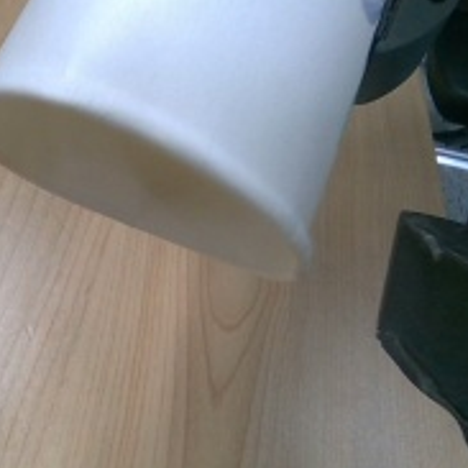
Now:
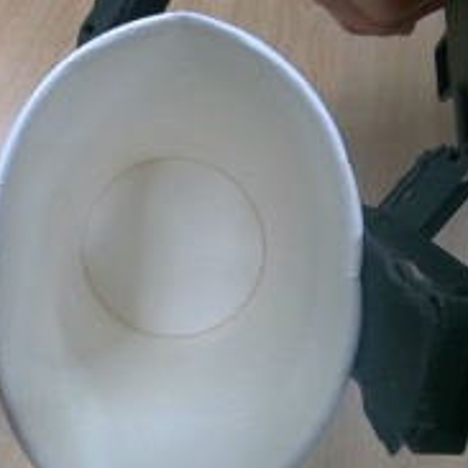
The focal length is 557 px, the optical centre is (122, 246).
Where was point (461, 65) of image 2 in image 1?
moved
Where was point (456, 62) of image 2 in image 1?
moved
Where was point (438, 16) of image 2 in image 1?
hidden
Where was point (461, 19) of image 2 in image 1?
moved
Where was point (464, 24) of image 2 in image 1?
moved
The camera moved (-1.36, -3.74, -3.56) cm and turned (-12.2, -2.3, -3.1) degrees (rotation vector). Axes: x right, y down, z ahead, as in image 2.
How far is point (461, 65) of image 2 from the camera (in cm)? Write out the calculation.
In image 1: it moved, so can't triangulate
Depth by eye ≈ 14.3 cm
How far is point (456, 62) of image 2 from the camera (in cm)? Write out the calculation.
In image 1: it moved, so can't triangulate
Depth by eye ≈ 14.6 cm
